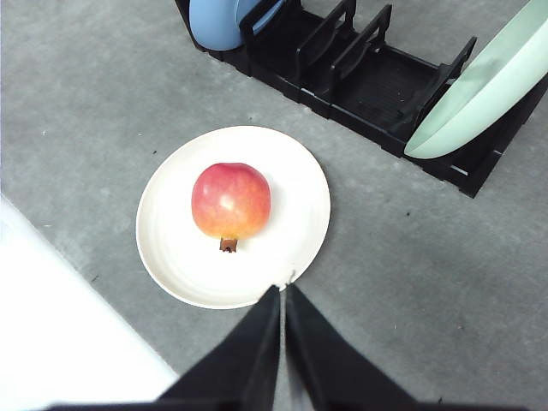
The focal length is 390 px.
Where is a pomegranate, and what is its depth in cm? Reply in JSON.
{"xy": [229, 201], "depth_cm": 36.1}
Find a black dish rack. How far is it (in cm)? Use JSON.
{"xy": [368, 86], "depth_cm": 45.7}
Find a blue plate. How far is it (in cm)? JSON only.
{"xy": [224, 20], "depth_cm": 41.2}
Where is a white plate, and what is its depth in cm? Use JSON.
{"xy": [172, 258], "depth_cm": 39.9}
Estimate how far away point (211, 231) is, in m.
0.38
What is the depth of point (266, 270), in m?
0.38
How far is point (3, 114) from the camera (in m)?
0.54
